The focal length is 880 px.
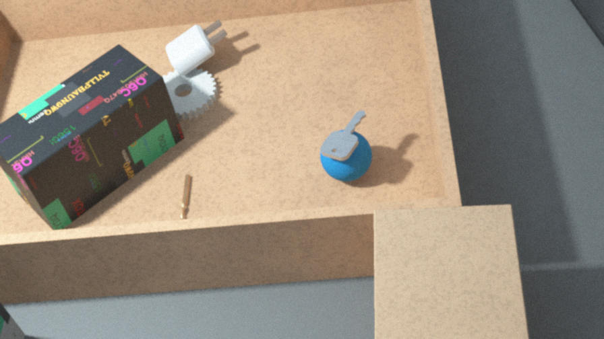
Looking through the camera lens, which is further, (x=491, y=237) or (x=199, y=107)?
(x=199, y=107)

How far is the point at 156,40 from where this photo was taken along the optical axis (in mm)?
817

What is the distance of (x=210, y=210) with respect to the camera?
0.68 meters

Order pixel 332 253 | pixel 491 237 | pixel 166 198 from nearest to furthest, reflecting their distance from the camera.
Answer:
1. pixel 491 237
2. pixel 332 253
3. pixel 166 198

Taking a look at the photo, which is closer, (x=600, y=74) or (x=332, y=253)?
(x=332, y=253)

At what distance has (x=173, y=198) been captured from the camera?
2.277 feet

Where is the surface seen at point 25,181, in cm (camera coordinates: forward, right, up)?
(63.5, -20.0, -0.9)

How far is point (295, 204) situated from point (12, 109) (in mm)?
287

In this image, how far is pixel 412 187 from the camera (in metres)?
0.67

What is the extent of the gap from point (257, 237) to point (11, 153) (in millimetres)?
201

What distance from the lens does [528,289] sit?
0.60 metres

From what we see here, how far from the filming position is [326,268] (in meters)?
0.62

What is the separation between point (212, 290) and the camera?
63.8cm

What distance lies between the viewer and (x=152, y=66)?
0.80 meters

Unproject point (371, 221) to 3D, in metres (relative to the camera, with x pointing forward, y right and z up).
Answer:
(0.577, 0.045, -0.034)

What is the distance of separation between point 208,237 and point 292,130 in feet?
0.54

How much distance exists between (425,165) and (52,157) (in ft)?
0.92

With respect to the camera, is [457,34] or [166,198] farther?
[457,34]

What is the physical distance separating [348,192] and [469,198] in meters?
0.09

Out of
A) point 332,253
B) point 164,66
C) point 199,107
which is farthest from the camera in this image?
point 164,66

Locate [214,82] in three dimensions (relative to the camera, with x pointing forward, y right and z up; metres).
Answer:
(0.764, -0.076, 0.076)

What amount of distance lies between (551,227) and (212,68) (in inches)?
12.91

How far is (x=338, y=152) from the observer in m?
0.64
